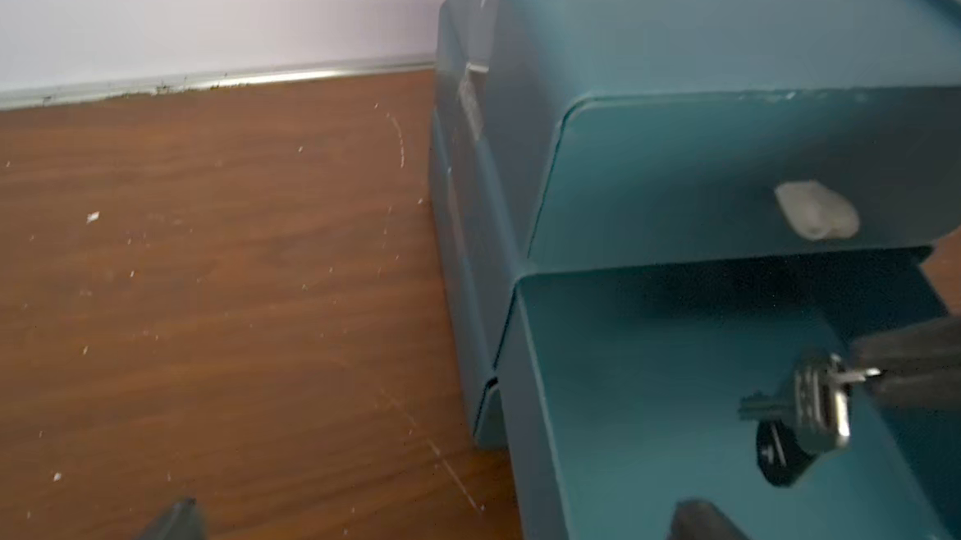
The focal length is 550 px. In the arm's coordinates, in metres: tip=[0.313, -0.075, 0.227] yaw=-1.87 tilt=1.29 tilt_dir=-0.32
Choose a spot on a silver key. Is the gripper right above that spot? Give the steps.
Silver key: pixel (818, 411)
Where the gripper would land: below the image
Error right in the image ≈ 0.097 m
Error up in the image ≈ 0.031 m
Image right, in the arm's axes = (cos(yaw), sin(yaw)) = (cos(-1.87), sin(-1.87)) = (-0.295, -0.956)
Image up, in the arm's axes = (-sin(yaw), cos(yaw)) = (0.956, -0.295)
Move = error right · image right + error up · image up = 0.097 · (-0.295, -0.956) + 0.031 · (0.956, -0.295) = (0.001, -0.102) m
New position = tip + move = (0.313, -0.075) + (0.001, -0.102) = (0.314, -0.177) m
Length of the move = √(0.001² + (-0.102)²) = 0.102 m
Lined up (within 0.02 m)? 0.102 ≥ 0.02, so no
